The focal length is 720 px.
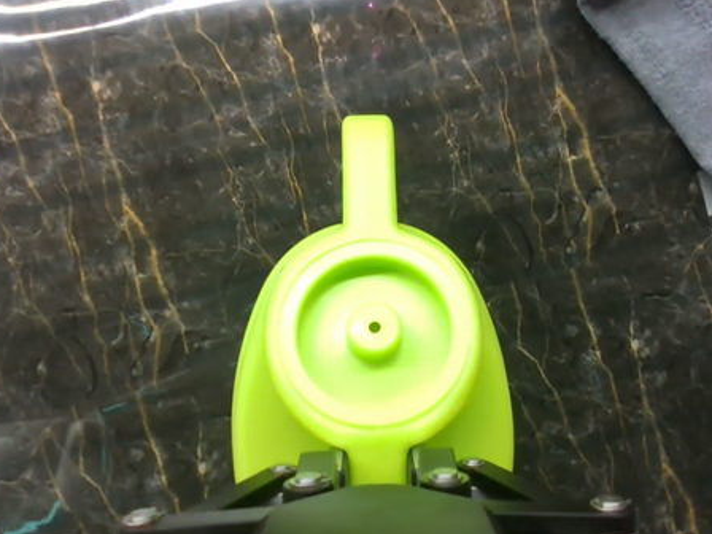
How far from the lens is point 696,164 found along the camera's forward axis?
473 mm

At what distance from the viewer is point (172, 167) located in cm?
47.7

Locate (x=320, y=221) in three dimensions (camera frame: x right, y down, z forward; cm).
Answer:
(-2.4, -3.0, 47.5)

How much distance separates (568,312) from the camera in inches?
18.61

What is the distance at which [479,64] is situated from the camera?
476mm

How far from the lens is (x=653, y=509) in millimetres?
471

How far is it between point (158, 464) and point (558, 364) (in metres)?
0.270

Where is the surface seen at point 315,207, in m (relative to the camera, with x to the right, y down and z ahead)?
(-0.027, -0.039, 0.475)

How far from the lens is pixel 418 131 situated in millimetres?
476

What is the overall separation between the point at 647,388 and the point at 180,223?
0.328m

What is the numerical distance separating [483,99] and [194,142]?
19.3 centimetres

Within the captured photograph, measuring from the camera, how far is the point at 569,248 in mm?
473

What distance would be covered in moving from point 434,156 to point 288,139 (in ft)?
0.320

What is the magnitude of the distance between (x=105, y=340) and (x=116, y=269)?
0.154 feet

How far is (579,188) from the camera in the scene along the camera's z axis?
0.474 m

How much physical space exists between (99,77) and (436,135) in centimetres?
22.4

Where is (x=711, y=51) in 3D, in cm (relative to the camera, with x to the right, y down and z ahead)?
(23.2, -14.1, 46.1)

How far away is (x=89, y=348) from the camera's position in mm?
475
